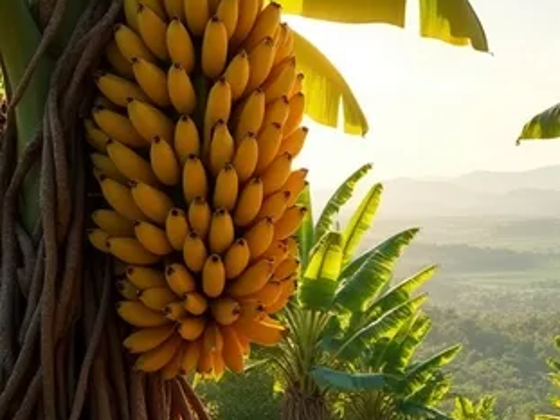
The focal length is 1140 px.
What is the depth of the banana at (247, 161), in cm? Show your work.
Edges: (249, 135), (242, 182)
True span ≈ 14.9 cm
Span in pixels = √((249 − 242)² + (182 − 135)²) = 48 px
Distance = focal length × true span ÷ span in pixels = 1140 × 14.9 ÷ 48 = 353.9 cm
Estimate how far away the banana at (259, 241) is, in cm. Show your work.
Edges: (259, 220), (259, 258)
True span ≈ 12.2 cm
Span in pixels = 258 − 220 = 38 px
Distance = focal length × true span ÷ span in pixels = 1140 × 12.2 ÷ 38 = 366.0 cm
